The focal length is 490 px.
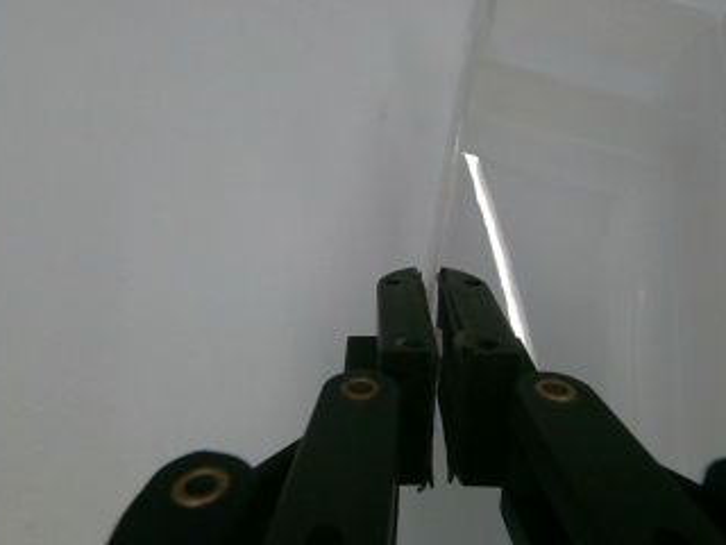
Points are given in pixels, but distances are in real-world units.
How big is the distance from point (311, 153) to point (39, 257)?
8.1cm

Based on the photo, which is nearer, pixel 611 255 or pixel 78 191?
pixel 611 255

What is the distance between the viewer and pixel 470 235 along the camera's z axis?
11.6 centimetres

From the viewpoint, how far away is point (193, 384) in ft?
0.415

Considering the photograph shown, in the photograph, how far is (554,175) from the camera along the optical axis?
0.126m

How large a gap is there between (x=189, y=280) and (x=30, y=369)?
0.043 metres

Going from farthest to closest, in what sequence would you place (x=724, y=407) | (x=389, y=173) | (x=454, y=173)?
(x=389, y=173), (x=454, y=173), (x=724, y=407)

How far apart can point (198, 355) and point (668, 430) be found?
113 mm

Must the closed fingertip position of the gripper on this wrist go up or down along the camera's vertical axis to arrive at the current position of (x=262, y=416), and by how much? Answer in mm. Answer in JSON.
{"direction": "down", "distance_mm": 30}

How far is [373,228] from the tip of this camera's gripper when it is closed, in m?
0.042

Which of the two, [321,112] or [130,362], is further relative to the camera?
[321,112]

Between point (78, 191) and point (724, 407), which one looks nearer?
point (724, 407)

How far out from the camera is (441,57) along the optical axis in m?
0.177

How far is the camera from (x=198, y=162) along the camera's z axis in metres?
0.151

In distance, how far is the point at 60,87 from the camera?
15.6 centimetres

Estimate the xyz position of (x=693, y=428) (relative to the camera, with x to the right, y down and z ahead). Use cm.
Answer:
(7.3, 3.5, 10.7)

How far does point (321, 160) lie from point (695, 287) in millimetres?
109

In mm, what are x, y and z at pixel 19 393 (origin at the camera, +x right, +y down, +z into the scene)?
(-84, 30, 122)

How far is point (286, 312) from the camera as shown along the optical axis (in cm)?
13.6

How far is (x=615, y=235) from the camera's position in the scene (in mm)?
122

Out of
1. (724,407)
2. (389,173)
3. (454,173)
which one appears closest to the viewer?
(724,407)

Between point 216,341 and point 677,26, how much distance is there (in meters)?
0.165

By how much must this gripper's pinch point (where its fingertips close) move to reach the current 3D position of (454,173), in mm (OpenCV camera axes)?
(13, -33, 22)

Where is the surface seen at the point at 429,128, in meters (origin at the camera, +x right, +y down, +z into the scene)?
(0.023, -0.048, 0.165)

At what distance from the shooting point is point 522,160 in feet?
0.417

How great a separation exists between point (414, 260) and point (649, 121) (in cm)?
7.8

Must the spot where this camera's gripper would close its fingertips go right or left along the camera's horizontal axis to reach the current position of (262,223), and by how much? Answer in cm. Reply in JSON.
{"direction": "left", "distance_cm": 4.2}
